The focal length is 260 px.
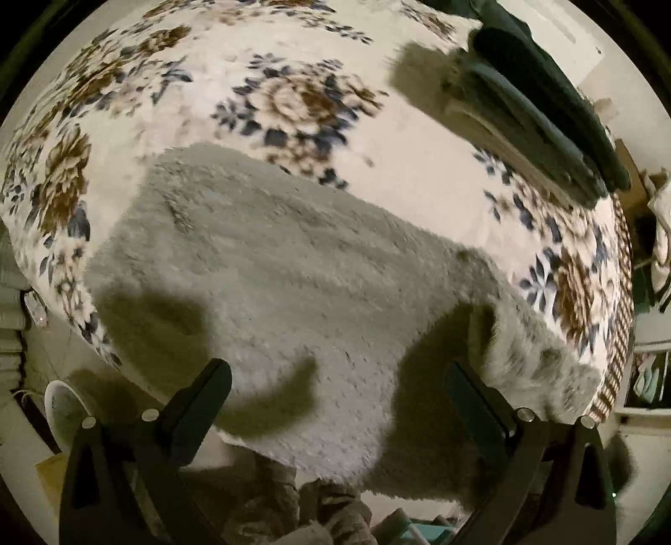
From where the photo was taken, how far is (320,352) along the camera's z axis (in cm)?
18.9

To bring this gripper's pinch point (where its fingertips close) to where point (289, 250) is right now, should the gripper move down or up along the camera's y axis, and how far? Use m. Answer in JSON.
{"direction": "up", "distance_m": 0.061}

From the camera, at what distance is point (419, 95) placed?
257 millimetres

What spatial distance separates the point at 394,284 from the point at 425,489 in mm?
204

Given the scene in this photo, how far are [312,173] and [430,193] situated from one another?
113 millimetres

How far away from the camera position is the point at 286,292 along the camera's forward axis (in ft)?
0.620

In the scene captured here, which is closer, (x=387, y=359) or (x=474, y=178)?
(x=387, y=359)

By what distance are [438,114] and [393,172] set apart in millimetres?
138

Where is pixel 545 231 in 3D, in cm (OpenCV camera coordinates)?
(28.7, -7.5, 26.7)

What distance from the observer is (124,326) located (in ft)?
0.499

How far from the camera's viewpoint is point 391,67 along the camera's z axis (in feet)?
0.850

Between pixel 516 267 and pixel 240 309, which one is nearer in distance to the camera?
pixel 240 309

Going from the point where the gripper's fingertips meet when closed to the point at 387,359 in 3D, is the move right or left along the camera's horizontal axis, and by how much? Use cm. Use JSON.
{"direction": "right", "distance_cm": 3.9}

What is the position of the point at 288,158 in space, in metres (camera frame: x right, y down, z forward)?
(-0.043, -0.110, 0.200)

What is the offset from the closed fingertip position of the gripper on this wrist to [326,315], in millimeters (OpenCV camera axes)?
(-9, -12, 63)

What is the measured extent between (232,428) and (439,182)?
0.947ft

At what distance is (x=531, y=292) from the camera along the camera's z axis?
0.799 ft

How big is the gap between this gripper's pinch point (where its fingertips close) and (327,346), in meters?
0.062

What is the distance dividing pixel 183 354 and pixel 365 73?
1.189 feet

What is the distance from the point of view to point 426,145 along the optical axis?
0.238m

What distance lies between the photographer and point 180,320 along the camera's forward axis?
0.166 meters

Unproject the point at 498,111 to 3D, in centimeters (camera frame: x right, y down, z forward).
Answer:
(19.0, -20.7, 20.9)

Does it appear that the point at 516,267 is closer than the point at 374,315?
No

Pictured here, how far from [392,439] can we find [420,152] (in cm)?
27.5

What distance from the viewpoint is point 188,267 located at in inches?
6.83
